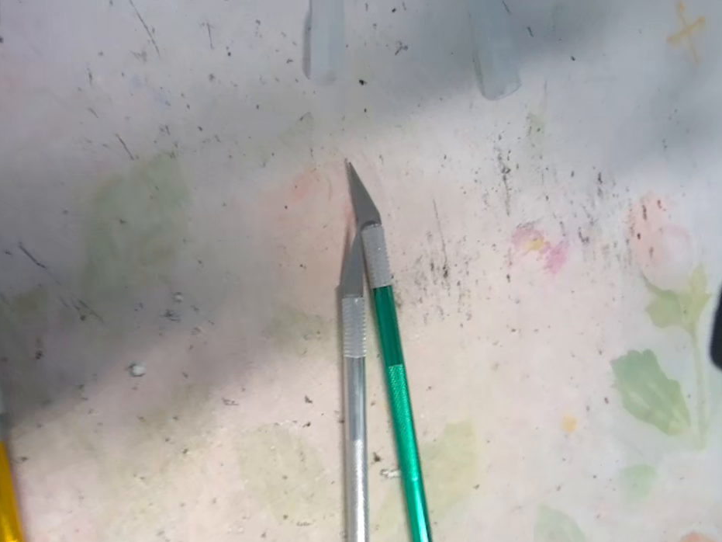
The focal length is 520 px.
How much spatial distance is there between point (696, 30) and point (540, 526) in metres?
0.213

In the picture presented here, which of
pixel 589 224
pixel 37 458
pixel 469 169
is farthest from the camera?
pixel 589 224

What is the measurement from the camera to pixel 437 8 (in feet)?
0.674

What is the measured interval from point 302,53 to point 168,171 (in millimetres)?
59

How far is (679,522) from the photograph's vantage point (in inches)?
9.45

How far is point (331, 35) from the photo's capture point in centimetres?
18.7

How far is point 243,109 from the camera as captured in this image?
17.3 cm

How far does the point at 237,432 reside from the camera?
164mm

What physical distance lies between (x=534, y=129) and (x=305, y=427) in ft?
0.460

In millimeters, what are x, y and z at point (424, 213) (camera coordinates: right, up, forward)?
(22, 18, 198)

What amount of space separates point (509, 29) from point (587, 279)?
0.097 meters

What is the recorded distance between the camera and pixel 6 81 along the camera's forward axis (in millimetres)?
145

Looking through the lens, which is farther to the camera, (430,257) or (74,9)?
(430,257)

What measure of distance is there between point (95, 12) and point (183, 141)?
0.137 ft

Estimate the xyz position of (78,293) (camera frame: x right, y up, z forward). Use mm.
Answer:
(-85, -6, 148)

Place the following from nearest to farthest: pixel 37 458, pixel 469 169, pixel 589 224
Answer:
pixel 37 458 < pixel 469 169 < pixel 589 224

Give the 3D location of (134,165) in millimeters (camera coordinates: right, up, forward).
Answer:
(-70, 29, 157)

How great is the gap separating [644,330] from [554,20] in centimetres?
12.5

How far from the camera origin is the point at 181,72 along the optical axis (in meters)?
0.166

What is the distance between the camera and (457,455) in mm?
197

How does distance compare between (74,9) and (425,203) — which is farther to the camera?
(425,203)

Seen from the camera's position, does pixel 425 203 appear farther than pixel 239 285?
Yes

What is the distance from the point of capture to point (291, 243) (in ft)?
0.577
